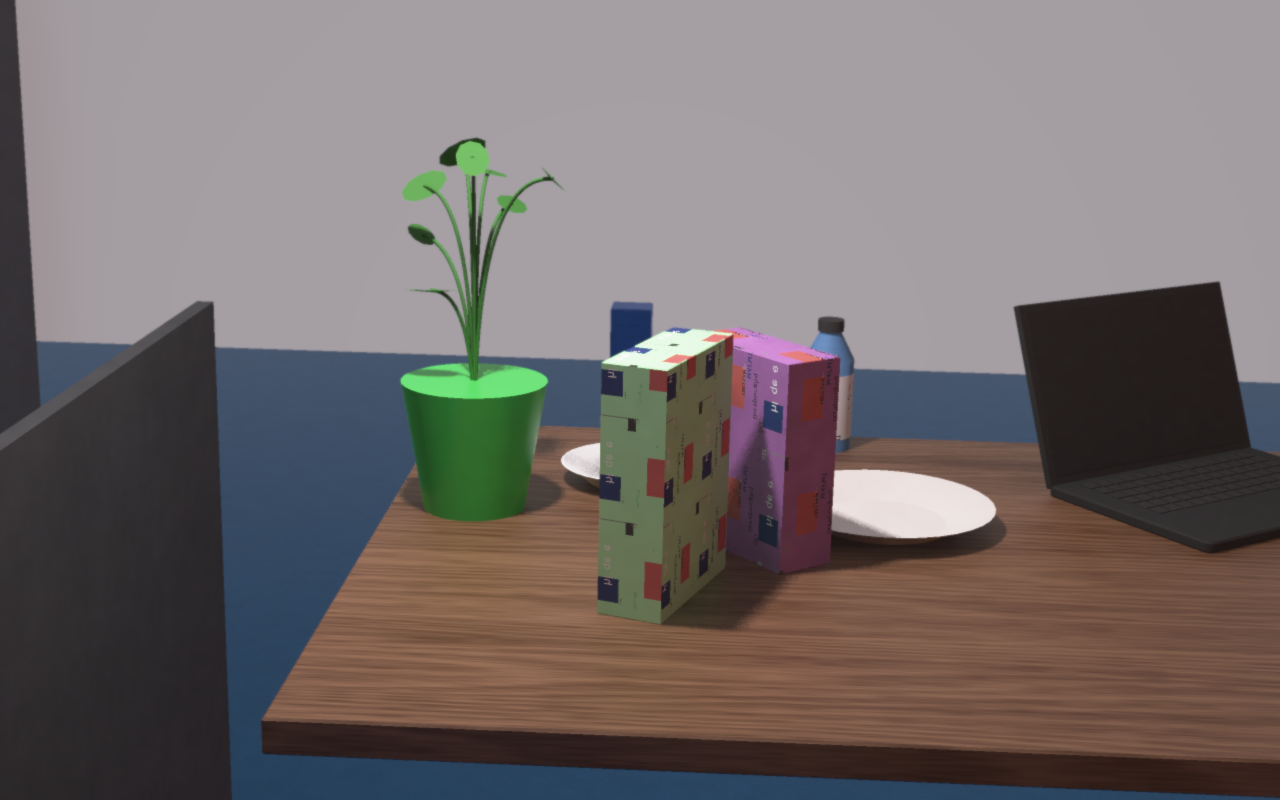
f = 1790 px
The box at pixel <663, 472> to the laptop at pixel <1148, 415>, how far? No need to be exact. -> 0.7 metres
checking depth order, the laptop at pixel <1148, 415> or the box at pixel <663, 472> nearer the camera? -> The box
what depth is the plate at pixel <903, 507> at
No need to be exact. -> 1.8 metres
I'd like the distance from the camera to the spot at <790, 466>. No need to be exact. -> 1.6 metres
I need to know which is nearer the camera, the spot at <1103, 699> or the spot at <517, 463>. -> The spot at <1103, 699>
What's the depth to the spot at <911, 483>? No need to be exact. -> 1.9 metres
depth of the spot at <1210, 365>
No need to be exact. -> 2.1 metres
